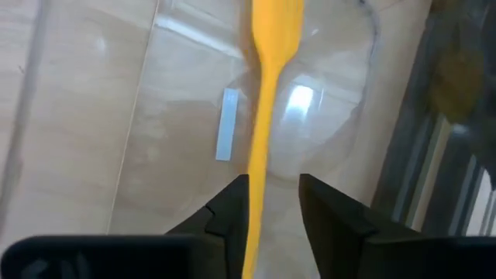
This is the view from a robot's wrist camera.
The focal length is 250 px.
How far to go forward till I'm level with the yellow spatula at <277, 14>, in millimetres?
72 millimetres from the fingertips.
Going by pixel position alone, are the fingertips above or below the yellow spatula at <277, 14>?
The fingertips appear below the yellow spatula at <277, 14> in the photo.
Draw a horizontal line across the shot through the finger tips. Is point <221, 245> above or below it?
Point <221, 245> appears below the finger tips in the shot.
